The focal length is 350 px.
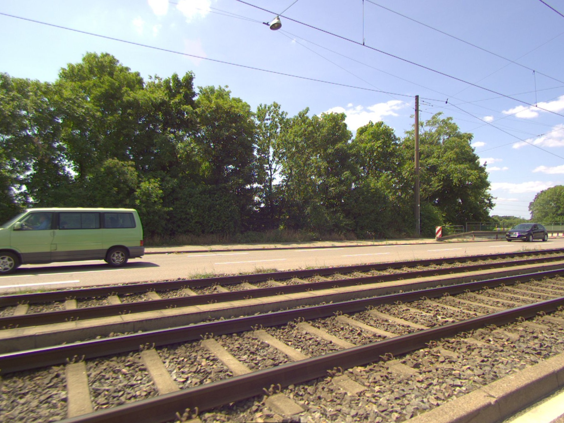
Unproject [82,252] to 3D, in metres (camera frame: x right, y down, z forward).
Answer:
(-6.18, 1.23, 10.59)

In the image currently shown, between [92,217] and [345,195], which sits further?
[345,195]

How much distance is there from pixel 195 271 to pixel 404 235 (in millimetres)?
23122

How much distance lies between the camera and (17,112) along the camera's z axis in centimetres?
1707

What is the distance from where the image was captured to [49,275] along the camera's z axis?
866 centimetres

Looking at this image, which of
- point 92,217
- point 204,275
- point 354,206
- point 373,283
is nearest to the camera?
point 373,283

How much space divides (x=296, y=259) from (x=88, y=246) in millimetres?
6900

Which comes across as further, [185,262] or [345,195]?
[345,195]

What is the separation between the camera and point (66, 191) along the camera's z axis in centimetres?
1808

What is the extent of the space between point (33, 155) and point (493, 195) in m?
42.9

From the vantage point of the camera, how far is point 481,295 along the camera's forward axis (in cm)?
653

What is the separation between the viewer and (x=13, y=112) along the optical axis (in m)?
17.1

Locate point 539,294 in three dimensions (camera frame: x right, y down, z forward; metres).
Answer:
(4.81, 1.50, 6.60)

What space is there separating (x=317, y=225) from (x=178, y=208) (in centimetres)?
1050

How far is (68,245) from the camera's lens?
1038 centimetres

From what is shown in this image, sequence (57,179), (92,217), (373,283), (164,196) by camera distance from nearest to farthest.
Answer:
(373,283)
(92,217)
(57,179)
(164,196)

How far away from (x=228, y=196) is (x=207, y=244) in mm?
4425

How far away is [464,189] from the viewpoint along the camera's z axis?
40.0 meters

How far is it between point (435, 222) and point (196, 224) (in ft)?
70.8

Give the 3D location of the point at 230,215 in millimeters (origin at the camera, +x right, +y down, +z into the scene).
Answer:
(-3357, 236, 22557)

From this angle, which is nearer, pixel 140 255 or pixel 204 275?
pixel 204 275

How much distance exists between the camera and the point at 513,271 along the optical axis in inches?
363

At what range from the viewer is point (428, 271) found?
8.93 m
